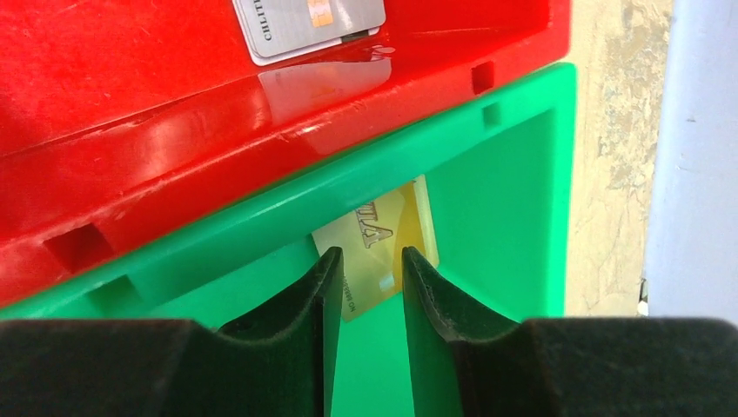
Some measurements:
Q1. fingertips to the gold card @ <388, 226>, forward component along the gripper's pointing direction only (mm)? Use a full sentence.
A1. The axial distance from the jaws to the gold card @ <388, 226> is 26 millimetres.

Q2. Determine the left-right offset of the green plastic bin @ <493, 234> from the fingertips. Use mm. Use a full sentence.
A2. Taken left-right from the claw, the green plastic bin @ <493, 234> is located 50 millimetres to the right.

Q3. how far left or right do the fingers have to go to be in line with the gold card @ <388, 226>
Use mm. Use a full sentence.
A3. Compared with the fingertips, the gold card @ <388, 226> sits off to the side by 8 millimetres to the right.

